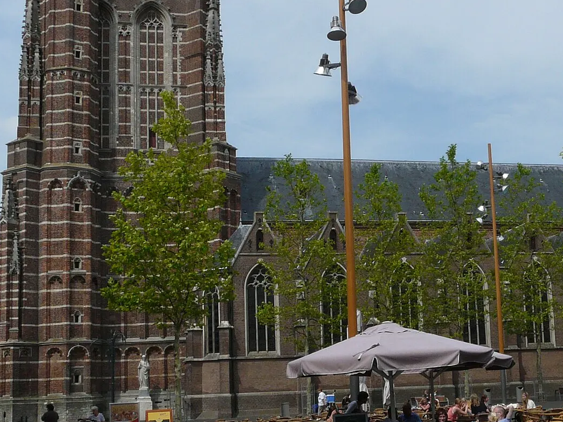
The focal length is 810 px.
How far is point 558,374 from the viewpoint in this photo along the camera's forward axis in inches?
1735

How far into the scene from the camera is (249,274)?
143 ft

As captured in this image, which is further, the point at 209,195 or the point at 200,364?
the point at 200,364

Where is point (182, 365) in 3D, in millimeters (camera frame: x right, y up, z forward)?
(-5399, -8560, 45478)

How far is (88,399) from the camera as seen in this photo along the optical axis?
148ft

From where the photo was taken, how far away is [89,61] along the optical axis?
1898 inches

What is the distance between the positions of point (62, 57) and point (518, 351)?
99.7 feet

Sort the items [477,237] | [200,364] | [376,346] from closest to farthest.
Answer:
[376,346]
[477,237]
[200,364]

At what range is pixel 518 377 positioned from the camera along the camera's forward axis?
44339mm

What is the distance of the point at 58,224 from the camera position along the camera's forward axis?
46287 mm

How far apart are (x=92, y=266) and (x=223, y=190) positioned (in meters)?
20.1

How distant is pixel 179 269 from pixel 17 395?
73.4ft

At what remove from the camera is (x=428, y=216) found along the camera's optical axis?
39165 mm

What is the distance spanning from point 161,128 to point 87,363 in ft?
70.7

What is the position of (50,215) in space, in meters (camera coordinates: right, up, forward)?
(-12.59, -0.30, 46.52)

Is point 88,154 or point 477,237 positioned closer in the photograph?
point 477,237

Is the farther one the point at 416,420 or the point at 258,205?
the point at 258,205

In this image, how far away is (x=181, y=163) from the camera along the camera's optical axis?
27771mm

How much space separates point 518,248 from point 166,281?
1889 centimetres

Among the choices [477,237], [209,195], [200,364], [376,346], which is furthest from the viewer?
[200,364]

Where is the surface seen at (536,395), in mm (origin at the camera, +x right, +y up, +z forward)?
(13582, -9857, 41862)

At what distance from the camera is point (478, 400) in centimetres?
2166

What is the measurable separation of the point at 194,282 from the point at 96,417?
17.5 feet
